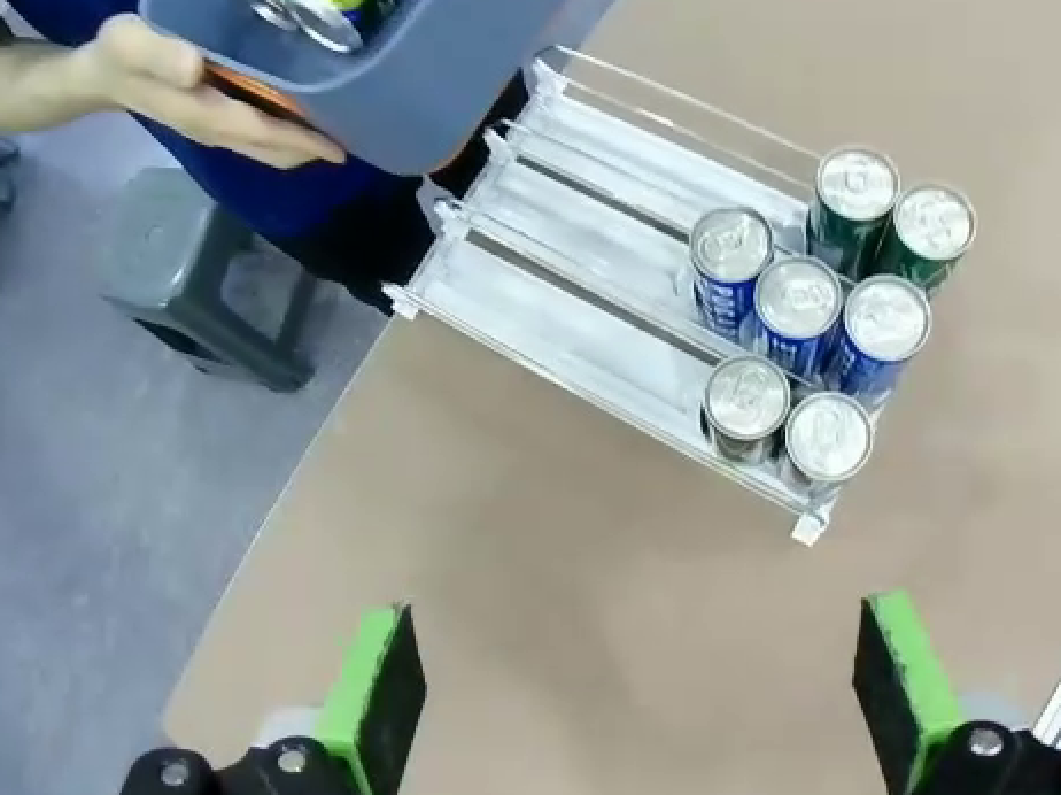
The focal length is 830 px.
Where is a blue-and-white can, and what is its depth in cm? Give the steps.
Position in the image: (889, 315)
Edges: (844, 321), (912, 355)
Span in the image = sqrt((912 - 844)^2 + (355 - 321)^2) = 76 px
True span ≈ 4.5 cm
Distance from the camera = focal length * true span / span in the image = 830 * 4.5 / 76 = 49.1 cm
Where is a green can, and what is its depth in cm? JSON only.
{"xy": [935, 224], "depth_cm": 48.1}
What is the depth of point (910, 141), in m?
0.648
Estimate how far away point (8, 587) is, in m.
1.562
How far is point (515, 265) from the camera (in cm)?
65.9
